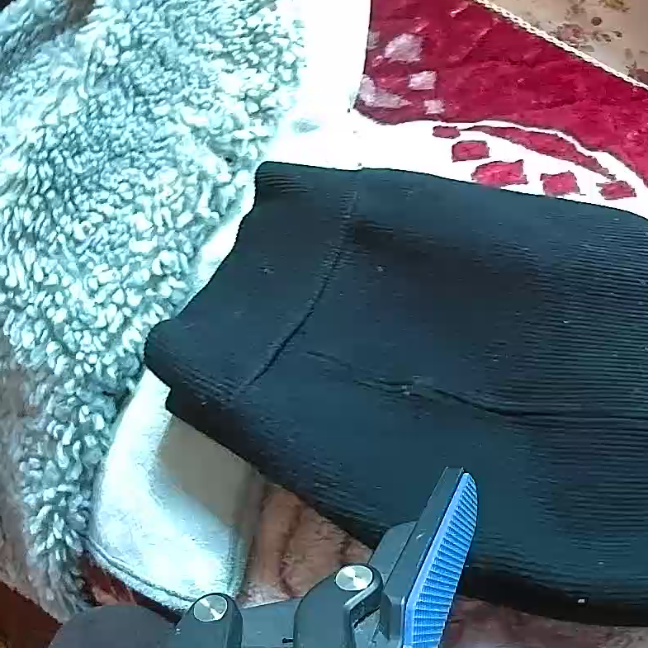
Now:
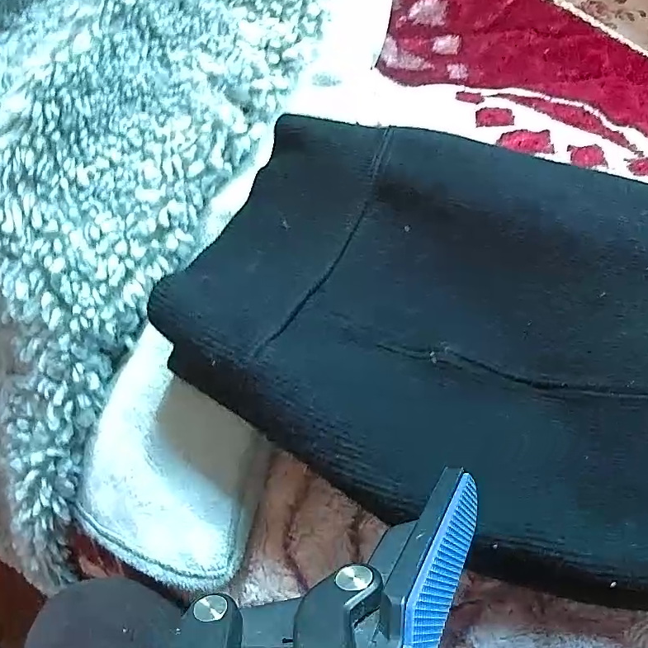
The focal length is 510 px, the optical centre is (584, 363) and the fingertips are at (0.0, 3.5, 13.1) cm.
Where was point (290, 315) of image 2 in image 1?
[272, 356]
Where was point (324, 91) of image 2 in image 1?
[302, 136]
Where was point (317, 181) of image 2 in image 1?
[296, 225]
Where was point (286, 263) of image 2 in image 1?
[269, 307]
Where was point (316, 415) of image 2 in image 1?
[298, 448]
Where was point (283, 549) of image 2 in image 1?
[278, 575]
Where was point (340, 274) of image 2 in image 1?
[319, 315]
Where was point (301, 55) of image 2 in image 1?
[279, 103]
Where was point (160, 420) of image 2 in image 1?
[161, 457]
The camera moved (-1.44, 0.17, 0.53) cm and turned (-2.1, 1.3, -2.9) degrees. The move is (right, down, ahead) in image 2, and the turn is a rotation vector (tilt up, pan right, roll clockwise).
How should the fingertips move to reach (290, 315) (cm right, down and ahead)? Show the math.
Same point in image 1: (272, 356)
Lens distortion: too large to triangulate
Depth by eye ≈ 12.8 cm
Right of the camera ≈ -8.4 cm
Down from the camera ≈ -1.4 cm
Offset = (right, down, depth) - fingertips = (-8.4, -1.4, 12.8) - (0.0, 3.5, 13.1) = (-8.4, -4.9, -0.3) cm
Between the fingers? no
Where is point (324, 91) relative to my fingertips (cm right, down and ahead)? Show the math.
Same point in image 1: (302, 136)
Lens distortion: noticeable, but triangulation still works here
With the camera's turn undone = (302, 136) rotated by (2.1, -1.3, 2.9) degrees = (294, 95)
Shift in x = 294 - 324 = -30 px
Pixels from centre = 294 - 584 = -290 px
Depth = (focal length · move right - pixels from centre · move ahead) / shift = (510 · (-1.44) - (-290) · 0.53) / (-30) = (-734.4 - (-153.7)) / (-30) = -580.7 / (-30) = 19.4 cm
Right of the camera ≈ -12.4 cm
Down from the camera ≈ -13.0 cm
Offset = (right, down, depth) - fingertips = (-12.4, -13.0, 19.4) - (0.0, 3.5, 13.1) = (-12.4, -16.5, 6.3) cm
Between the fingers? no
